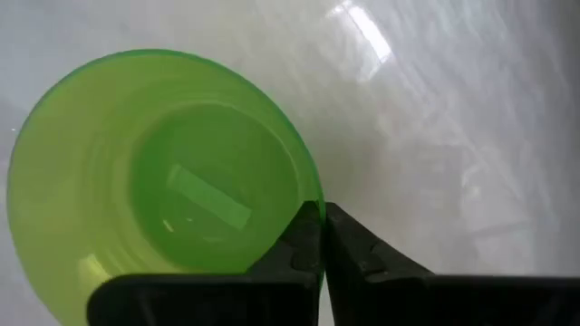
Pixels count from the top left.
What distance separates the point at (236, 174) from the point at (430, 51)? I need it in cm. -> roughly 10.6 cm
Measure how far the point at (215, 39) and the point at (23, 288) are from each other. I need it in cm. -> roughly 20.1 cm
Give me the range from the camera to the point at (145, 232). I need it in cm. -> roughly 14.4 cm
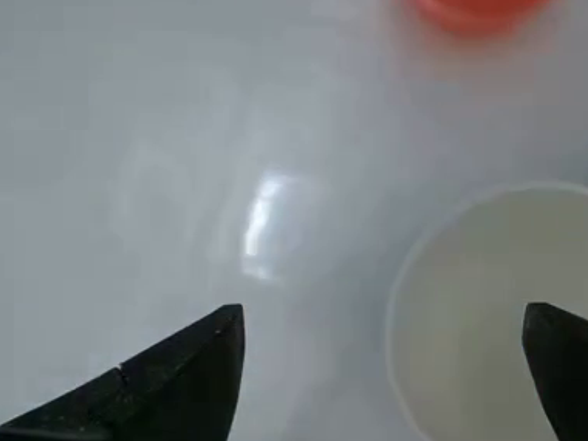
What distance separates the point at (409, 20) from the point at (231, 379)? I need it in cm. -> roughly 31.9 cm
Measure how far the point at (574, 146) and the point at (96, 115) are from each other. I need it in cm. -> roughly 33.3 cm
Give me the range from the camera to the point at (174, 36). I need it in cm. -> roughly 36.6 cm
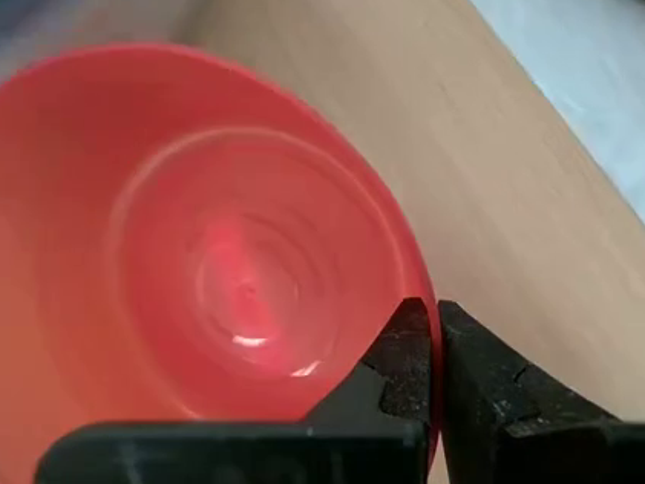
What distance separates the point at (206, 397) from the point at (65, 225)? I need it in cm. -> roughly 6.3 cm
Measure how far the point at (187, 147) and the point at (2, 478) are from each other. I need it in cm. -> roughly 9.7 cm
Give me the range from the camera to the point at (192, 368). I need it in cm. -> roughly 15.3 cm
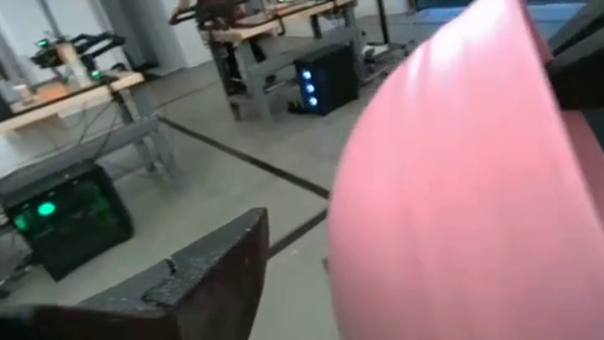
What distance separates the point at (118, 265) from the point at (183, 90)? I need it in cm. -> roughly 302.9 cm
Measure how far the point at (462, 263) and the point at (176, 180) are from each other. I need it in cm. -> roughly 302.3 cm
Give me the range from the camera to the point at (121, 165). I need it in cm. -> roughly 317.2 cm
